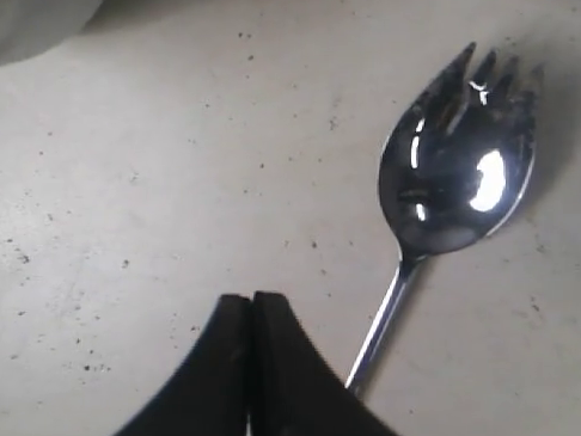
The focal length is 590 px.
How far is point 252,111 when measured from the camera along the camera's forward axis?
0.625ft

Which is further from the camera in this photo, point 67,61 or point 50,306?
point 50,306

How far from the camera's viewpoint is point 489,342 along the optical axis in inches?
7.48

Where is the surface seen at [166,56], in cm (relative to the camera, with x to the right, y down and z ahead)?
(-4.2, -5.4, 19.4)

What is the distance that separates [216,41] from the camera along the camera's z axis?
188 mm

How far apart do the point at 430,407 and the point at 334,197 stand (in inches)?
2.98

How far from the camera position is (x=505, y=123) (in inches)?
6.15

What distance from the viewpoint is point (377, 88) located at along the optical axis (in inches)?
7.02

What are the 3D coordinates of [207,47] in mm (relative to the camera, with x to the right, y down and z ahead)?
(-27, -56, 189)

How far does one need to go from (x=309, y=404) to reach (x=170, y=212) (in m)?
0.140

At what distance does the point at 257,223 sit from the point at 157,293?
0.050 meters

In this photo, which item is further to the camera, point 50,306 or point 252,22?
point 50,306

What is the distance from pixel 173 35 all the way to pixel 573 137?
0.409ft

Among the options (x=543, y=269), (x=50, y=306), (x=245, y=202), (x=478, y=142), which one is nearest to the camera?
(x=478, y=142)

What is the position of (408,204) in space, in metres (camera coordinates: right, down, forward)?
(0.034, -0.004, 0.172)

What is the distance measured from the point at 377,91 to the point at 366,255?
5.2cm

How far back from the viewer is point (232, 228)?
8.02 inches

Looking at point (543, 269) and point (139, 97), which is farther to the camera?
point (139, 97)

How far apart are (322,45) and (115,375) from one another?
15.0 cm

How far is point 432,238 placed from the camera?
0.175m

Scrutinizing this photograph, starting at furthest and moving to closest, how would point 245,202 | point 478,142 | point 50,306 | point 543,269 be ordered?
point 50,306 → point 245,202 → point 543,269 → point 478,142

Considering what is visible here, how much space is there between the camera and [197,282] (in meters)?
0.213

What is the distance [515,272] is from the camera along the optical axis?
0.598 feet
